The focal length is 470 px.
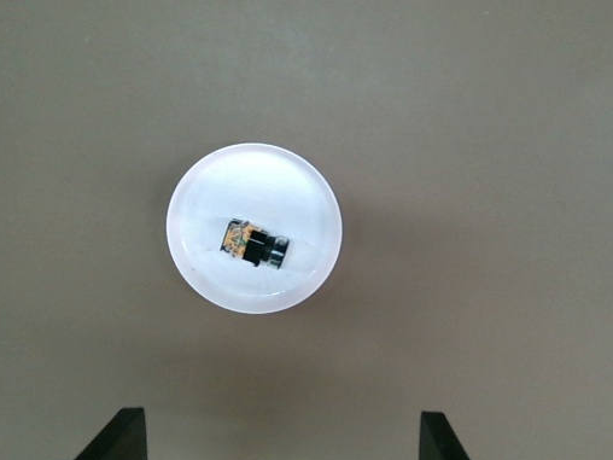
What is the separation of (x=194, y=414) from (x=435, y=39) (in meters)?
0.500

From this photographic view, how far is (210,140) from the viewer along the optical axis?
49.3cm

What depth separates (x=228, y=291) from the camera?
0.523 m

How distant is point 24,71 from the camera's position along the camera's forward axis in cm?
47.6

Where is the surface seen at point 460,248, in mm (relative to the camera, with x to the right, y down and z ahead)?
(173, 20, 521)

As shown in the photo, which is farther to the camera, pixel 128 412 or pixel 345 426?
pixel 345 426

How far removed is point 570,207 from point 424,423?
46.5cm

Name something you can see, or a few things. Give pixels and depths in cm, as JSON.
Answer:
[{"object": "orange switch", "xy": [252, 244], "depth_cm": 48.8}, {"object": "plate", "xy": [291, 190], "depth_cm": 50.0}]

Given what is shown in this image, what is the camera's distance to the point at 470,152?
0.500 m

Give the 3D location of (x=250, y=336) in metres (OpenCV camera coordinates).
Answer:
(-0.065, 0.123, 0.539)

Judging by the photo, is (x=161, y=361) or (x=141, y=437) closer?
(x=141, y=437)

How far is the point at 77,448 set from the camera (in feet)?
1.842

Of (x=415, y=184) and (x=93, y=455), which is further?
(x=415, y=184)

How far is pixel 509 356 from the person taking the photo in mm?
548

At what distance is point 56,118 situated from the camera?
19.11 inches

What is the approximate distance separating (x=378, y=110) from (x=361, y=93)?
2.5cm

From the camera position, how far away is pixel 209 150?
496mm

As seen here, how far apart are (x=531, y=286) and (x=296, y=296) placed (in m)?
0.274
